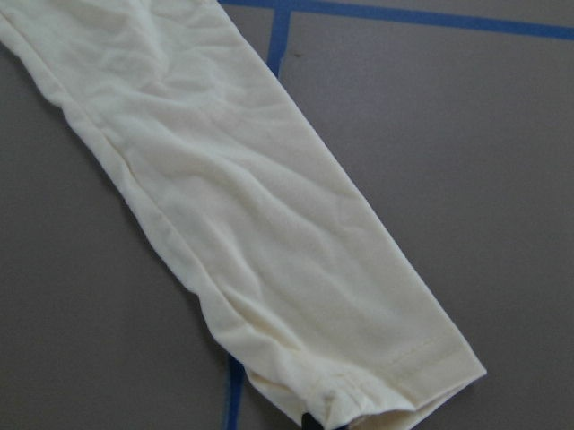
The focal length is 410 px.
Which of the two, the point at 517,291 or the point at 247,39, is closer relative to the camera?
the point at 517,291

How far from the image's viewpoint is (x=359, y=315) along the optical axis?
18.5 cm

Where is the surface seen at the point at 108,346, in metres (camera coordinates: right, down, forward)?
(-0.076, 0.057, 0.177)

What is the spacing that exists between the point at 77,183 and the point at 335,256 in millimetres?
130

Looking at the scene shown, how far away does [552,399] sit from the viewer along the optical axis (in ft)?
0.582

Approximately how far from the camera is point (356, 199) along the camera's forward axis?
8.06 inches

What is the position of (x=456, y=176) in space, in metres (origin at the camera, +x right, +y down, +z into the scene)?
(0.086, -0.019, 0.213)

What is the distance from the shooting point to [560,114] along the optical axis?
230mm

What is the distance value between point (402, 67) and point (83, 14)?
0.611 ft

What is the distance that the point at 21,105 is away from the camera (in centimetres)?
21.7

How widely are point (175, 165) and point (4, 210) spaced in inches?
3.24

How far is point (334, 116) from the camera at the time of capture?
0.732ft

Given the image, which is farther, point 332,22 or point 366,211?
point 332,22

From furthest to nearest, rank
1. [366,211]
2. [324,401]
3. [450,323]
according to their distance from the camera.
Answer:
[366,211]
[450,323]
[324,401]

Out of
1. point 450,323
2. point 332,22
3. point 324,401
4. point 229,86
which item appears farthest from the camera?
point 332,22

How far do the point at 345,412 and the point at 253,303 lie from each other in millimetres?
58

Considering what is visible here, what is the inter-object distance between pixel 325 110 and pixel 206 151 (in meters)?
0.068

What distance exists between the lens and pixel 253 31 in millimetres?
241

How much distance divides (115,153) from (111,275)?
0.062 meters

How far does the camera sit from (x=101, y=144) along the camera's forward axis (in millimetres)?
209

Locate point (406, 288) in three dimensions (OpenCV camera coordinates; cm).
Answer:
(5.4, 3.4, 19.0)

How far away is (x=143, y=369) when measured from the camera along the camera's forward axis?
0.174m

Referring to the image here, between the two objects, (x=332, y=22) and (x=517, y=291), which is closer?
(x=517, y=291)
